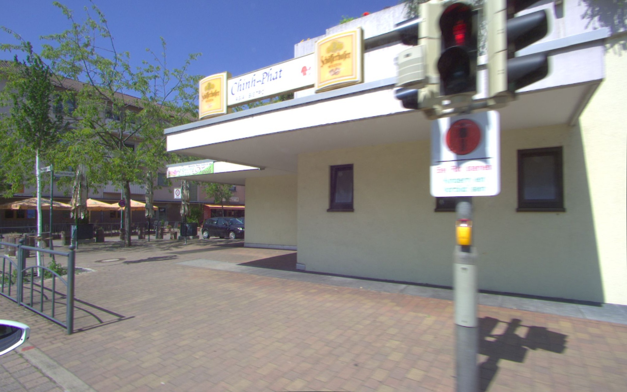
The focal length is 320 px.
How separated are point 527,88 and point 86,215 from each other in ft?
49.7

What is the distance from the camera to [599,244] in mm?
4789

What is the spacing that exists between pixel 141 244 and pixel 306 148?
35.7ft

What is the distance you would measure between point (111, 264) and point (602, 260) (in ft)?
34.1

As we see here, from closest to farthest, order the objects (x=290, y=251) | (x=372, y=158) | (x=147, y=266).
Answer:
(x=372, y=158), (x=147, y=266), (x=290, y=251)

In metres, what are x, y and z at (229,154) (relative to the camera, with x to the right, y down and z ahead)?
(-2.02, -1.10, 7.65)

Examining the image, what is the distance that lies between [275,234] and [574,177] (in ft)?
29.7

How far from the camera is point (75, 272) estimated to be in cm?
731

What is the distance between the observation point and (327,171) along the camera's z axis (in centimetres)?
730

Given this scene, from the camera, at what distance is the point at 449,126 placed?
244cm

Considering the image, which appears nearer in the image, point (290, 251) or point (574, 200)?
point (574, 200)

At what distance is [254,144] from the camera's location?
663 cm

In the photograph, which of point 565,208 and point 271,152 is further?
point 271,152

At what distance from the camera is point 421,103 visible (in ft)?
8.20

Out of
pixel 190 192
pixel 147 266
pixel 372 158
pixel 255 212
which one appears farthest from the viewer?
pixel 190 192

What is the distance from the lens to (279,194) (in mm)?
11995

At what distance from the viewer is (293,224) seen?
38.1ft

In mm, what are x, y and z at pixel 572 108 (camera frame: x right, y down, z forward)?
(3421, -1189, 4240)

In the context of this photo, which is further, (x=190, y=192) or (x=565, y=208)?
(x=190, y=192)

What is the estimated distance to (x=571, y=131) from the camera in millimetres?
5000

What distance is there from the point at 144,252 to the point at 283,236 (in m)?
4.75

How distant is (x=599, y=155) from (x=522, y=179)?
1027mm

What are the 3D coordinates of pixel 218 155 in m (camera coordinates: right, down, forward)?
(-2.32, -1.10, 7.83)
